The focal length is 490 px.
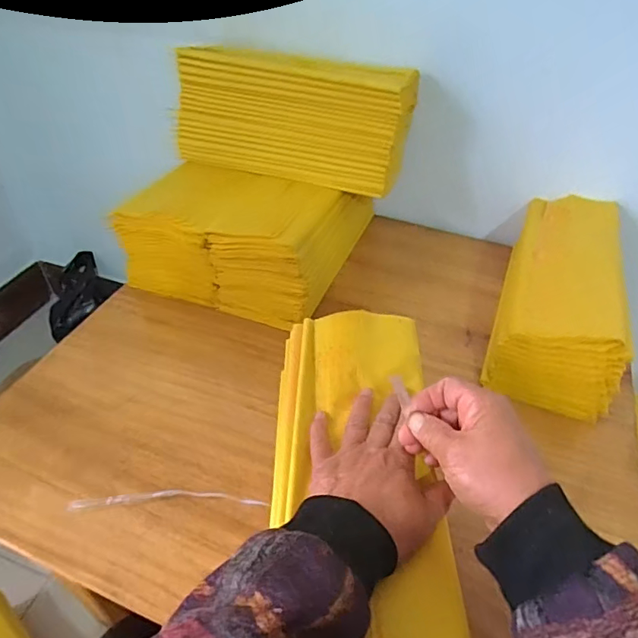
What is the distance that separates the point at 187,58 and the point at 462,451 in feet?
2.083

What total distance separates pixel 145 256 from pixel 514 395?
19.48 inches

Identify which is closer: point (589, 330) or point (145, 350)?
point (589, 330)

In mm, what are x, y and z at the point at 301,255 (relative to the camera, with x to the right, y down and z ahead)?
(-20, -74, 573)

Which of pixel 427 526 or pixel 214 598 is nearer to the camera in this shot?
pixel 214 598

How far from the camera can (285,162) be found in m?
0.713

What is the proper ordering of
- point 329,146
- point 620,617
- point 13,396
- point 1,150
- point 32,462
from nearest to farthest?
point 620,617 < point 32,462 < point 13,396 < point 329,146 < point 1,150

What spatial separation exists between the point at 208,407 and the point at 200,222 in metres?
0.236

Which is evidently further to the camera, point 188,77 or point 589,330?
point 188,77

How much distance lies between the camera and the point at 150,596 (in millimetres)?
411

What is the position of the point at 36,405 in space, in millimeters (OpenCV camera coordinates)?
(-314, 97, 550)

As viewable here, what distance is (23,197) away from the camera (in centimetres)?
117.5

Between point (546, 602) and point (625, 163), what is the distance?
129.9cm

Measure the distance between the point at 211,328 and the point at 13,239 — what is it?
0.831m

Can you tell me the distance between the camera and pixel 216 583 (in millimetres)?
270

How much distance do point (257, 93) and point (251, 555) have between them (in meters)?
0.606

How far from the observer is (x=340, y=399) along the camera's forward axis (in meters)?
0.436

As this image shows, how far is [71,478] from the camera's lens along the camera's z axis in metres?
0.490

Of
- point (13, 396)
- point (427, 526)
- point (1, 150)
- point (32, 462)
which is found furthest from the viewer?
point (1, 150)

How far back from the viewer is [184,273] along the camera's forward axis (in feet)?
2.147

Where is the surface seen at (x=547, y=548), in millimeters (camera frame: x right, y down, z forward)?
(125, 125, 269)

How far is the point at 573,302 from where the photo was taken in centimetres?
55.0

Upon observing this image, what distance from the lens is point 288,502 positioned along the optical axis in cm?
37.2
